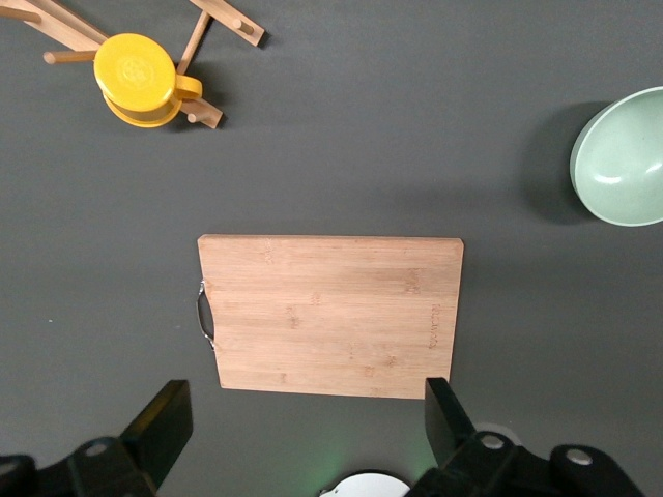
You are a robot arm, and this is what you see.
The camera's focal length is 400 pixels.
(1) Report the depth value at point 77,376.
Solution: Approx. 0.631 meters.
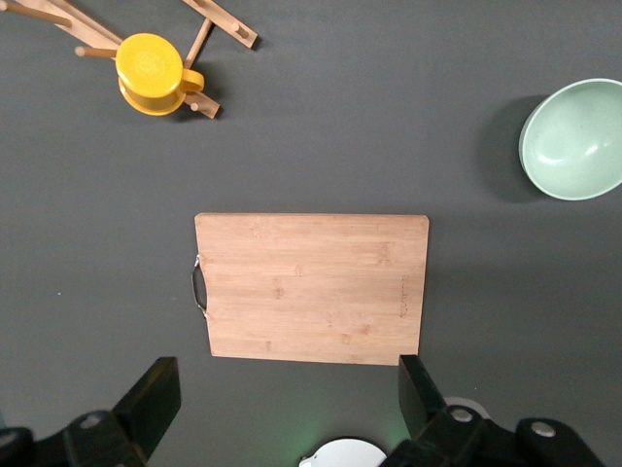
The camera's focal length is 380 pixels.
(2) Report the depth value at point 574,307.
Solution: Approx. 0.541 meters.
